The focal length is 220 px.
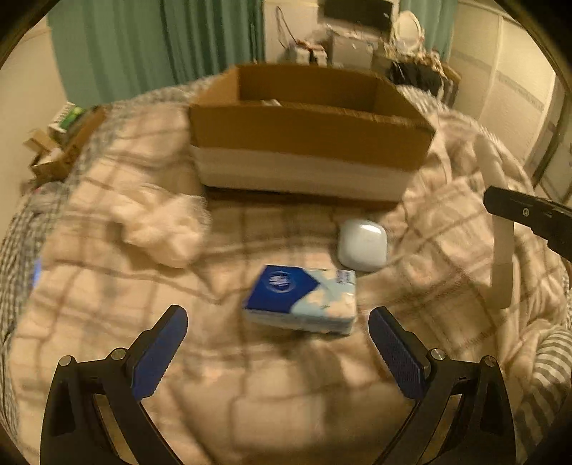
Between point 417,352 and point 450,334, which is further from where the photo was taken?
point 450,334

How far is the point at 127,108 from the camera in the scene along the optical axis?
272 millimetres

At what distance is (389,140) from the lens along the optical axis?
0.15m

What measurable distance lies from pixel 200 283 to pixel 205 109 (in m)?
0.15

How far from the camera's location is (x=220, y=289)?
7.63 inches

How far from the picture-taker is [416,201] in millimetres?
222

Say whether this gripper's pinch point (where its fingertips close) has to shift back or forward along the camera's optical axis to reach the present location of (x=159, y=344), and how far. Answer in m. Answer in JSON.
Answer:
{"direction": "back", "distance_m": 0.056}

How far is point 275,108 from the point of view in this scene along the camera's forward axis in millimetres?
139

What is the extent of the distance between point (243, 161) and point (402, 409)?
0.706 ft

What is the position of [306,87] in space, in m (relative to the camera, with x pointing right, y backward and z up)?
(0.042, -0.260, 0.230)

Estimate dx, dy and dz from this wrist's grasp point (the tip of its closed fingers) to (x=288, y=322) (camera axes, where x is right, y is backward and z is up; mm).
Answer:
(7, -6, -16)

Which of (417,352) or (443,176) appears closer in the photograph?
(417,352)

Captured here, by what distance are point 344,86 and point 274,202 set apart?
216 mm

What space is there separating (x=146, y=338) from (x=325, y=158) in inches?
6.85

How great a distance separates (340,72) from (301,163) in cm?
19.9

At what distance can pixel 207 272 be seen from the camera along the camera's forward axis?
7.81 inches

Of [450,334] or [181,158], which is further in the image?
[181,158]

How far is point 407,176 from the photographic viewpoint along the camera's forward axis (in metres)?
0.18

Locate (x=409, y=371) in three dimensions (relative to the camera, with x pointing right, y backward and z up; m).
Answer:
(0.050, -0.062, -0.047)

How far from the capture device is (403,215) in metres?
0.22

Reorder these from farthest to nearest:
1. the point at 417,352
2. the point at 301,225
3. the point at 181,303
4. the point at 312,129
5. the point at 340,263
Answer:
the point at 301,225
the point at 340,263
the point at 181,303
the point at 312,129
the point at 417,352

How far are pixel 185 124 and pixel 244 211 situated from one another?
0.510ft

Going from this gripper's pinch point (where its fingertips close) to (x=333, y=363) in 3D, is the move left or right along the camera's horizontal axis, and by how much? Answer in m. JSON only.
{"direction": "right", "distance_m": 0.033}

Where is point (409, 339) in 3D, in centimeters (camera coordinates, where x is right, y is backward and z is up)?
(5.5, -7.3, -3.9)

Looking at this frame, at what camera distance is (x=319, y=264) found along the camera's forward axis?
191 mm

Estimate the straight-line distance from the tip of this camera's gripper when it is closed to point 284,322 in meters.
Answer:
0.02

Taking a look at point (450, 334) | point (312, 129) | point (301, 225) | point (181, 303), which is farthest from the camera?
point (301, 225)
